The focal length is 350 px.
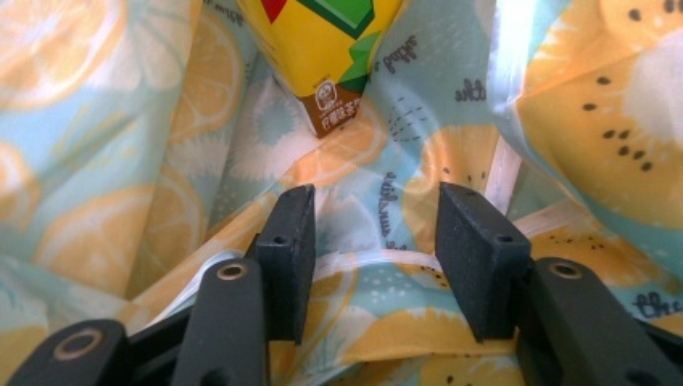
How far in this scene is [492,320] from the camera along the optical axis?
0.245 feet

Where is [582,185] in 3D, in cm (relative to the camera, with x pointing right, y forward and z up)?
(6.1, 8.9, 0.2)

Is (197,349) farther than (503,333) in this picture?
No

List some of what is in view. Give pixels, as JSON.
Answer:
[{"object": "carton", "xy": [326, 49]}]

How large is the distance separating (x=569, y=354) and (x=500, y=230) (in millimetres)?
28

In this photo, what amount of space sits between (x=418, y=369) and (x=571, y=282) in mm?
45

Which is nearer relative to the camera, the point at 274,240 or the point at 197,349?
the point at 197,349

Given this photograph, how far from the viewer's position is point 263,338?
5.3 centimetres

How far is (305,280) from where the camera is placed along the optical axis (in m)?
0.085

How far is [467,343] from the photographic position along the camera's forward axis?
7.7cm

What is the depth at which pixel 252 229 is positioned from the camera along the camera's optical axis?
123 mm

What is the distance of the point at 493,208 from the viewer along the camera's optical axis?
0.278 feet

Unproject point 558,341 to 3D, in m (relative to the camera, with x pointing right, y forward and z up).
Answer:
(0.035, 0.056, -0.024)

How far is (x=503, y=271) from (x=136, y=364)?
7.2cm

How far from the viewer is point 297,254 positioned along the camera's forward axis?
76mm

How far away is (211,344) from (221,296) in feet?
0.037

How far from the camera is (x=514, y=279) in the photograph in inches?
2.83
